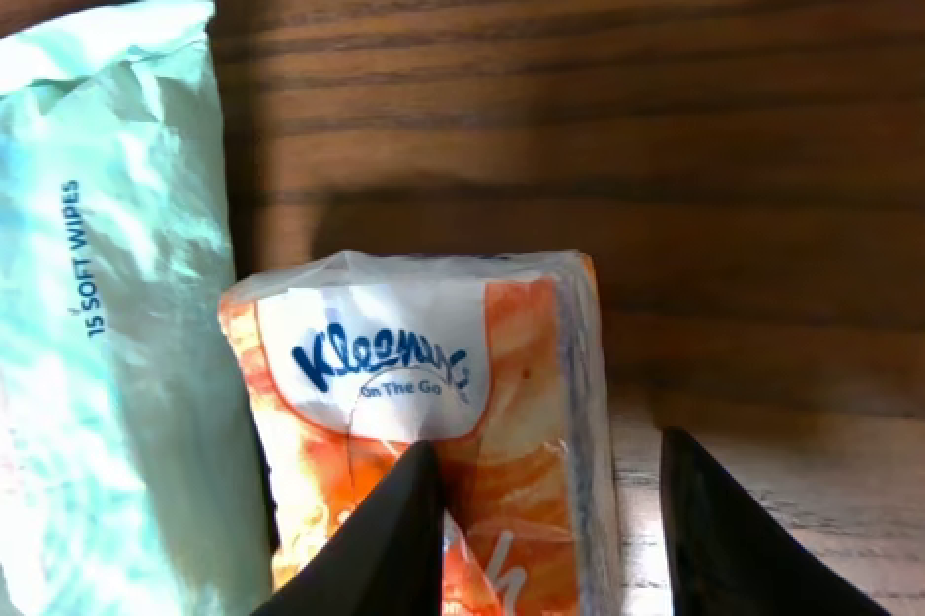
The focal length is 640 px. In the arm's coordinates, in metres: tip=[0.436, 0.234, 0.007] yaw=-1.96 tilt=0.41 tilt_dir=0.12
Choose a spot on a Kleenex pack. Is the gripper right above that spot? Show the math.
Kleenex pack: at (425, 380)
Spot straight below the gripper: (533, 493)
Offset right in the image ≈ -0.012 m
Offset up in the image ≈ 0.020 m
Image right, in the arm's axes = (cos(yaw), sin(yaw)) = (cos(-1.96), sin(-1.96)) = (-0.379, -0.925)
Image up, in the arm's axes = (-sin(yaw), cos(yaw)) = (0.925, -0.379)
Move = offset right × image right + offset up × image up = -0.012 × (-0.379, -0.925) + 0.020 × (0.925, -0.379) = (0.023, 0.004) m
Goal = tip + move = (0.436, 0.234) + (0.023, 0.004) = (0.459, 0.238) m
Length of the move = √(0.023² + 0.004²) = 0.023 m
Lined up (within 0.02 m)? 0.023 ≥ 0.02, so no
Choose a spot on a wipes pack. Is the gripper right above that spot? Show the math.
Wipes pack: at (70, 261)
Spot straight below the gripper: (533, 493)
Offset right in the image ≈ -0.061 m
Offset up in the image ≈ 0.035 m
Image right, in the arm's axes = (cos(yaw), sin(yaw)) = (cos(-1.96), sin(-1.96)) = (-0.379, -0.925)
Image up, in the arm's axes = (-sin(yaw), cos(yaw)) = (0.925, -0.379)
Move = offset right × image right + offset up × image up = -0.061 × (-0.379, -0.925) + 0.035 × (0.925, -0.379) = (0.055, 0.043) m
Goal = tip + move = (0.436, 0.234) + (0.055, 0.043) = (0.491, 0.277) m
Length of the move = √(0.055² + 0.043²) = 0.070 m
Lined up (within 0.02 m)? 0.070 ≥ 0.02, so no
